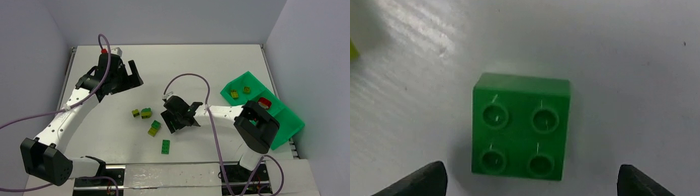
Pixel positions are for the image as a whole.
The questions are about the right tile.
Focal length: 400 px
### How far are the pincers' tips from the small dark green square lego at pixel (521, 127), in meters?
0.026 meters

